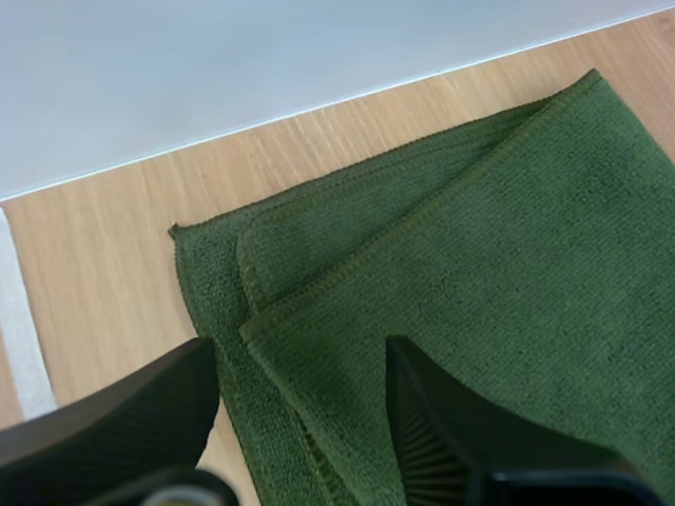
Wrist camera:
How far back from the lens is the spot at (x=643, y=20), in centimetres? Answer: 21.2
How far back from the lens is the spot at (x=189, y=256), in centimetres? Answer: 16.0
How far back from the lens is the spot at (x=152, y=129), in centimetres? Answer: 16.6
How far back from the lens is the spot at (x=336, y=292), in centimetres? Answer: 15.4
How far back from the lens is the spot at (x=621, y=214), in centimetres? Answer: 17.0
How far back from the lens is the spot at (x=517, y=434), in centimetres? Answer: 6.2
